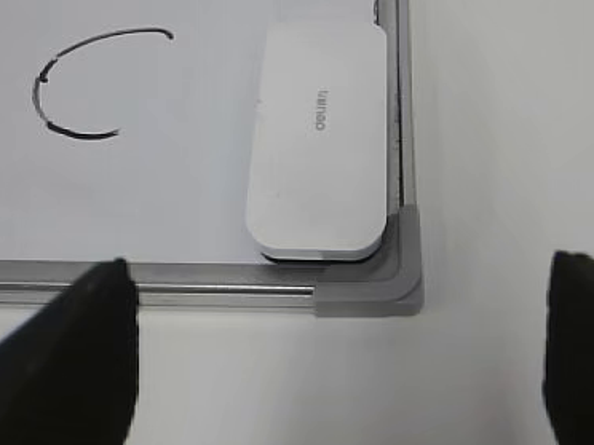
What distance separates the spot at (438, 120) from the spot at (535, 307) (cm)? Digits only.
11

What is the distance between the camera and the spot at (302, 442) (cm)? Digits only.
32

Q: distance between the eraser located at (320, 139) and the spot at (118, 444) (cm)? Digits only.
25

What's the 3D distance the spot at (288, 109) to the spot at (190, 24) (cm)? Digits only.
11

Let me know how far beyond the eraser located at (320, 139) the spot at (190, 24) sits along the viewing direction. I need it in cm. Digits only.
8

